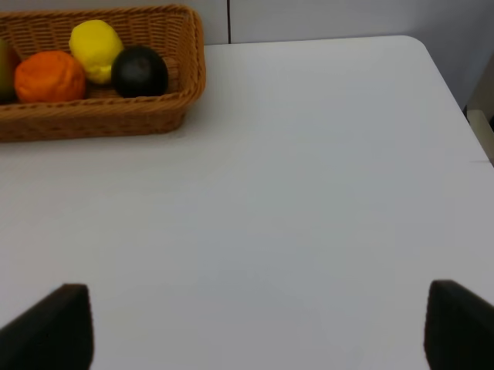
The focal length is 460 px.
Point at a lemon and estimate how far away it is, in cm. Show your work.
Location: (95, 48)
Opposite edges: (81, 23), (110, 69)
Size in the image = sqrt((110 - 81)**2 + (69 - 23)**2) = 54 px
Real size ~ 6.5 cm
Depth = focal length * real size / size in the image = 460 * 6.5 / 54 = 55.4 cm
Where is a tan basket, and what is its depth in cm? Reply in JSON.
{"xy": [99, 122], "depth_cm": 49.7}
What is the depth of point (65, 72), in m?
0.517
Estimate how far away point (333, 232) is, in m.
0.439
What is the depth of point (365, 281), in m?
0.404
